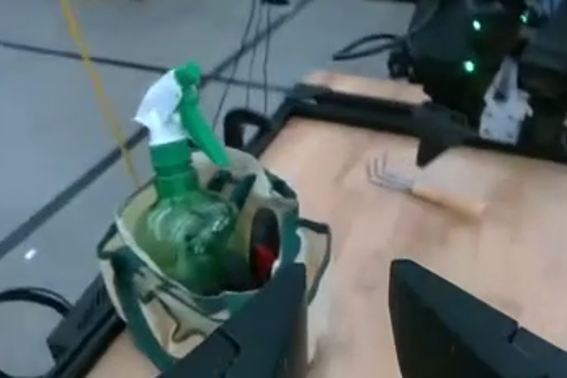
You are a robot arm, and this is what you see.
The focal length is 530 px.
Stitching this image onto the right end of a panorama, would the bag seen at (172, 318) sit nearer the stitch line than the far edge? yes
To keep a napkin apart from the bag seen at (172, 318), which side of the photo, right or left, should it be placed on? right
